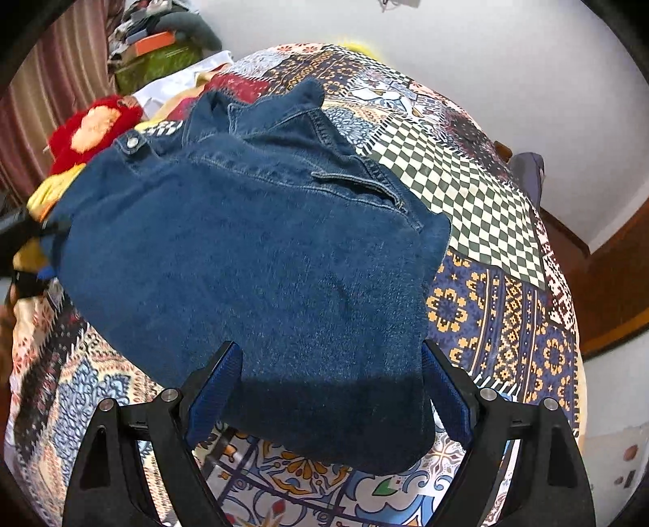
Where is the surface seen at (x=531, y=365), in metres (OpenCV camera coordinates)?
(0.202, 0.091, 0.173)

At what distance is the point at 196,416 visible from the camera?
0.062 metres

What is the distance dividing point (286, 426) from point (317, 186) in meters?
0.166

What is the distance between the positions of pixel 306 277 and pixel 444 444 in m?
0.164

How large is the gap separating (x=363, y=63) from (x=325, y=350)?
0.649 metres

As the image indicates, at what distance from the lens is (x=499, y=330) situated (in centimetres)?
19.2

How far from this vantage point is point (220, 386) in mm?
84

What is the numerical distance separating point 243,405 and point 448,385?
0.338ft

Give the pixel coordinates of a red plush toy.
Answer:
(93,130)

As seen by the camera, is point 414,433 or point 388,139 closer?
point 414,433

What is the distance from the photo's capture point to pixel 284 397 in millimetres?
119

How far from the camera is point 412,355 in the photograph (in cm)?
12.6

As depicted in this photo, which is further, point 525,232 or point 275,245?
point 525,232

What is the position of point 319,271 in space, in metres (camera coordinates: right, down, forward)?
(-0.005, -0.001, 0.152)

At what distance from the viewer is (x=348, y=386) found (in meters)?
0.123

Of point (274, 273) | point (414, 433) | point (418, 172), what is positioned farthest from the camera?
point (418, 172)

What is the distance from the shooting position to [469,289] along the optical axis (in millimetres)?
213

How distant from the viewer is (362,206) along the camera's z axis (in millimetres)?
181
